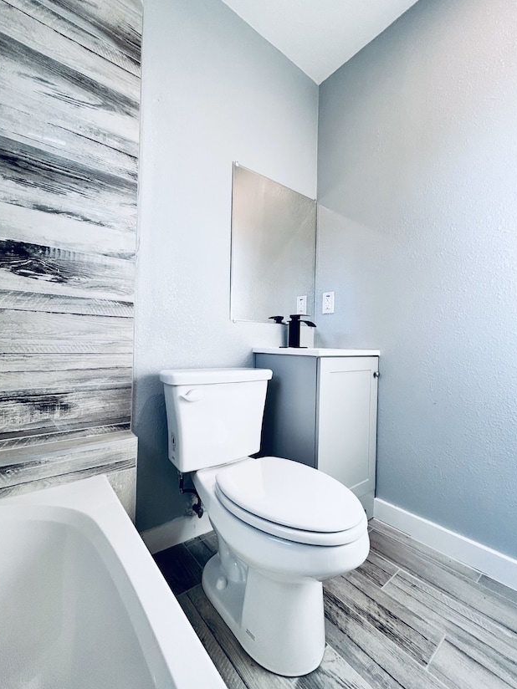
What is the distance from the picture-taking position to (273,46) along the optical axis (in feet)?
5.40

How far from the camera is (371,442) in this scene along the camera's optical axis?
153 cm

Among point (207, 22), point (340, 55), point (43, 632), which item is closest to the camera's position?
point (43, 632)

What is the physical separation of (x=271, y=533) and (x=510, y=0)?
79.9 inches

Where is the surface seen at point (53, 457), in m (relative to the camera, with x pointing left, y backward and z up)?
(0.60, -0.91, -0.33)

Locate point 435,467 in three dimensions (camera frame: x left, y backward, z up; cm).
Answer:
(-77, -135, -53)

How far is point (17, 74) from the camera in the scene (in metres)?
0.96

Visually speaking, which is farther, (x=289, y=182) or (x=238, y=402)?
(x=289, y=182)

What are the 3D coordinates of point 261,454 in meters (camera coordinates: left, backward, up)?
(-0.01, -1.58, -0.56)

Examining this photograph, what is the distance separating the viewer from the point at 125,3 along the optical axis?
1.16 meters

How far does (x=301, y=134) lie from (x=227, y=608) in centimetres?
224

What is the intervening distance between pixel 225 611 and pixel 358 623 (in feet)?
1.37

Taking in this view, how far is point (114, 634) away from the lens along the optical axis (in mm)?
579

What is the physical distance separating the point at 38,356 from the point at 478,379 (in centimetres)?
161

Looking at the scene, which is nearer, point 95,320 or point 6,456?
point 6,456

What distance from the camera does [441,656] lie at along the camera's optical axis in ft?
2.88

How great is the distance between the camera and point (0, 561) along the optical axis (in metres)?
0.72

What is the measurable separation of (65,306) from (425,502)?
65.1 inches

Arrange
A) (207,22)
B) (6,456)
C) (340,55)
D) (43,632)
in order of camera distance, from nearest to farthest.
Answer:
(43,632)
(6,456)
(207,22)
(340,55)

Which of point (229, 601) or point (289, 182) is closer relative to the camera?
point (229, 601)

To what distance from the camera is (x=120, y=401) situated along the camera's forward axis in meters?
1.17

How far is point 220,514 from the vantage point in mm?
905

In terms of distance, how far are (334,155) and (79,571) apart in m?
2.13
